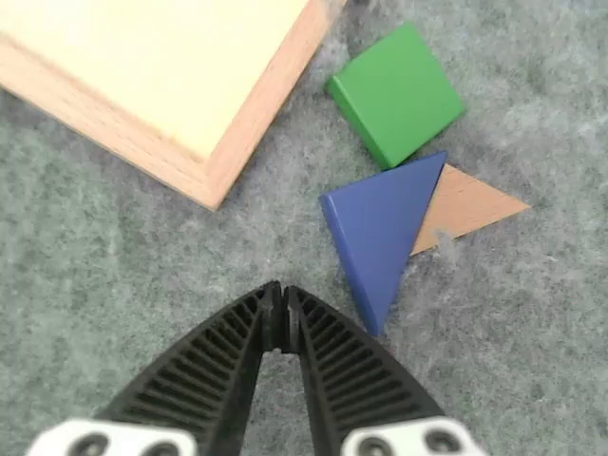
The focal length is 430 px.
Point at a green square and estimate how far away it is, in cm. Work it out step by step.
Pixel: (394, 90)
Endpoints: (364, 51), (428, 142)
Span in pixels = sqrt((428 - 364)**2 + (142 - 51)**2) = 111 px
Actual span ~ 3.7 cm
Depth = focal length * actual span / span in pixels = 430 * 3.7 / 111 = 14.3 cm
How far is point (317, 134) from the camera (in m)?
0.14
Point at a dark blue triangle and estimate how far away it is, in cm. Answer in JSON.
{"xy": [379, 233], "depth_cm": 13.9}
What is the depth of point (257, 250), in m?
0.14
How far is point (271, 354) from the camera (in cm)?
13.9
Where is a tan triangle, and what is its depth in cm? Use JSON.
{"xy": [470, 209], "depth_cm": 14.7}
